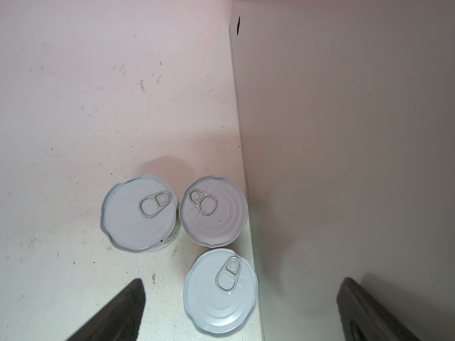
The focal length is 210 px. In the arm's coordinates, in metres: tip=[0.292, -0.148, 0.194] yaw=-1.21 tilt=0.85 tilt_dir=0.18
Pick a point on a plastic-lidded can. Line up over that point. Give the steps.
Plastic-lidded can: pixel (220, 290)
Going straight down, the gripper lands at: (212, 275)
Offset right in the picture ~ 0.008 m
Offset up in the picture ~ -0.013 m
Picture right, in the arm's axes = (cos(yaw), sin(yaw)) = (cos(-1.21), sin(-1.21)) = (0.353, -0.936)
Picture up, in the arm's axes = (-sin(yaw), cos(yaw)) = (0.936, 0.353)
Move = offset right * picture right + offset up * picture up = 0.008 * (0.353, -0.936) + (-0.013) * (0.936, 0.353) = (-0.009, -0.012) m
New position = tip + move = (0.292, -0.148) + (-0.009, -0.012) = (0.283, -0.160) m
Distance to move = sqrt((-0.009)**2 + (-0.012)**2) = 0.015 m
Lined up to begin with (within 0.02 m)? 0.015 < 0.02, so yes
